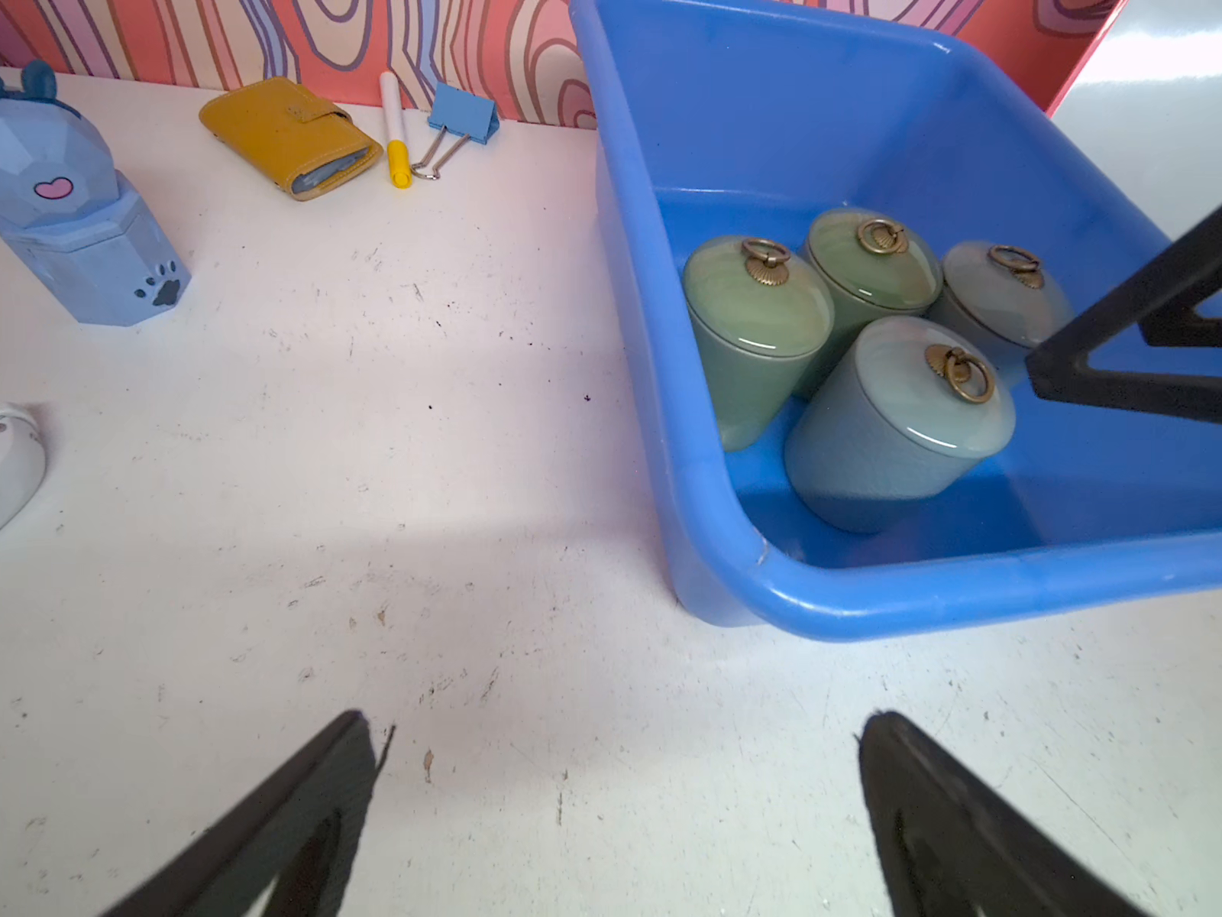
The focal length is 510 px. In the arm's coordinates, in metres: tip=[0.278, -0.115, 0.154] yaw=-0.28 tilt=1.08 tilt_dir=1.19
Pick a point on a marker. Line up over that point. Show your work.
Marker: at (396, 147)
Going straight down, the gripper lands at: (556, 790)
Offset right in the picture: about -0.144 m
Offset up in the picture: about 0.383 m
Picture right, in the arm's axes = (cos(yaw), sin(yaw)) = (cos(-0.28), sin(-0.28)) = (0.961, -0.276)
Picture up, in the arm's axes = (-sin(yaw), cos(yaw)) = (0.276, 0.961)
Move = offset right * picture right + offset up * picture up = -0.144 * (0.961, -0.276) + 0.383 * (0.276, 0.961) = (-0.033, 0.408) m
Target = tip + move = (0.278, -0.115) + (-0.033, 0.408) = (0.245, 0.293) m
Distance to move = sqrt((-0.033)^2 + 0.408^2) = 0.409 m
Lined up before moving (within 0.02 m)? 0.409 >= 0.02, so no
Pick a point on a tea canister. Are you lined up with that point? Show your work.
Tea canister: at (911, 415)
Going straight down, the gripper lands at: (556, 790)
Offset right in the picture: about 0.142 m
Offset up in the picture: about 0.128 m
Picture right, in the arm's axes = (cos(yaw), sin(yaw)) = (cos(-0.28), sin(-0.28)) = (0.961, -0.276)
Picture up, in the arm's axes = (-sin(yaw), cos(yaw)) = (0.276, 0.961)
Move = offset right * picture right + offset up * picture up = 0.142 * (0.961, -0.276) + 0.128 * (0.276, 0.961) = (0.172, 0.084) m
Target = tip + move = (0.278, -0.115) + (0.172, 0.084) = (0.450, -0.031) m
Distance to move = sqrt(0.172^2 + 0.084^2) = 0.191 m
Lined up (within 0.02 m)? 0.191 >= 0.02, so no
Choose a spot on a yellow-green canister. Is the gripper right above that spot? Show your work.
Yellow-green canister: at (875, 262)
Going straight down, the gripper lands at: (556, 790)
Offset right in the picture: about 0.151 m
Offset up in the picture: about 0.223 m
Picture right, in the arm's axes = (cos(yaw), sin(yaw)) = (cos(-0.28), sin(-0.28)) = (0.961, -0.276)
Picture up, in the arm's axes = (-sin(yaw), cos(yaw)) = (0.276, 0.961)
Move = offset right * picture right + offset up * picture up = 0.151 * (0.961, -0.276) + 0.223 * (0.276, 0.961) = (0.207, 0.173) m
Target = tip + move = (0.278, -0.115) + (0.207, 0.173) = (0.485, 0.058) m
Distance to move = sqrt(0.207^2 + 0.173^2) = 0.270 m
Lined up (within 0.02 m)? 0.270 >= 0.02, so no
